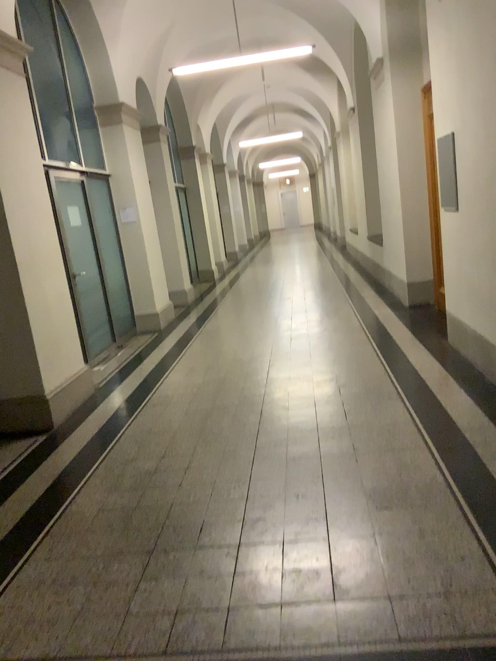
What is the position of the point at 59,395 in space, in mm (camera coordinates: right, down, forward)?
(-1553, 596, 4559)

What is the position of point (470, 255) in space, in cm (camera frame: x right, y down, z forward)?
(177, -54, 436)

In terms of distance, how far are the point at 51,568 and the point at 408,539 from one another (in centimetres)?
158

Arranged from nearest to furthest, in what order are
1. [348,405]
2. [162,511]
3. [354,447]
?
1. [162,511]
2. [354,447]
3. [348,405]

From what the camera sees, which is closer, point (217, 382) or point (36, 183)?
point (36, 183)

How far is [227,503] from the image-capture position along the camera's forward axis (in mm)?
2830

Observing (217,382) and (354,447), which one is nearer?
(354,447)

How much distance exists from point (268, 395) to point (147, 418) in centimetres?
97

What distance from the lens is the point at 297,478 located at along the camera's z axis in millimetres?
3004

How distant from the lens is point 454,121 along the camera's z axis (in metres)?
4.03

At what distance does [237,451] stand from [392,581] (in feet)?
4.85

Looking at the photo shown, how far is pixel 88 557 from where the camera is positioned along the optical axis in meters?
2.52

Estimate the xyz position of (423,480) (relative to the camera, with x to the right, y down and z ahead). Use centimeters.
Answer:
(90, 80, 280)

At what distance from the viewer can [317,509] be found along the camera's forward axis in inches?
105

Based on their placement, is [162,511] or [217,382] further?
[217,382]

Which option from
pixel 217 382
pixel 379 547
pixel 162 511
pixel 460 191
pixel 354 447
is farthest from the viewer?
pixel 217 382

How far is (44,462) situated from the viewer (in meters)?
3.69

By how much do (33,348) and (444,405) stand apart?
10.1ft

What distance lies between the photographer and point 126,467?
343 cm

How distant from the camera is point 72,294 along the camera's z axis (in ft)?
16.2

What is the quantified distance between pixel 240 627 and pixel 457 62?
3703 millimetres

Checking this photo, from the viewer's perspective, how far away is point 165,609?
212 centimetres

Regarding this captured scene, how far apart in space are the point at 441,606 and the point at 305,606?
0.48m
